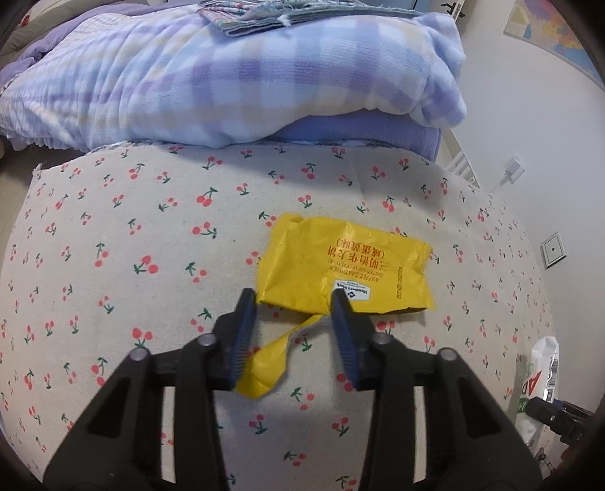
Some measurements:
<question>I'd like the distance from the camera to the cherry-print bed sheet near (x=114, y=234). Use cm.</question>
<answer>13.1 centimetres</answer>
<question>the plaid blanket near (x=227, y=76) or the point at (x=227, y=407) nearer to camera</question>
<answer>the point at (x=227, y=407)</answer>
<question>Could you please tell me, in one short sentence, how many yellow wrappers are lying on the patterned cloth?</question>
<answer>There is one yellow wrapper on the cloth.</answer>
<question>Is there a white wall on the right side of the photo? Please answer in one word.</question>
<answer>Yes</answer>
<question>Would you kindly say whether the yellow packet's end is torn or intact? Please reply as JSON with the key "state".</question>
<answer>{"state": "torn"}</answer>
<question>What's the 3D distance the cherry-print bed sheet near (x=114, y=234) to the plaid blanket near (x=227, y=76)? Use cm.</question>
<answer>13.7 centimetres</answer>
